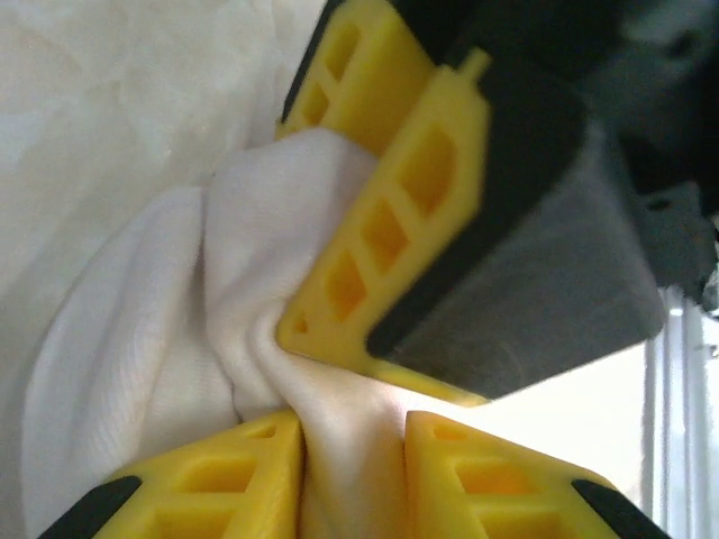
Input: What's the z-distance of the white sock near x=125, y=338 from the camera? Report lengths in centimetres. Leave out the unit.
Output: 7.8
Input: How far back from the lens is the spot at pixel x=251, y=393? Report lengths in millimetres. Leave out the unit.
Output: 88
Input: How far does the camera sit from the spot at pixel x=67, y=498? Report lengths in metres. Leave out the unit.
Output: 0.070
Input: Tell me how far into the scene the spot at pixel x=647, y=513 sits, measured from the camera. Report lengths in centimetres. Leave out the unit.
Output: 21.7
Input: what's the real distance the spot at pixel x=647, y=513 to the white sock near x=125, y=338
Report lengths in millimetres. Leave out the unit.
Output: 257
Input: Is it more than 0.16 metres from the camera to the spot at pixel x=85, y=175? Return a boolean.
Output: False
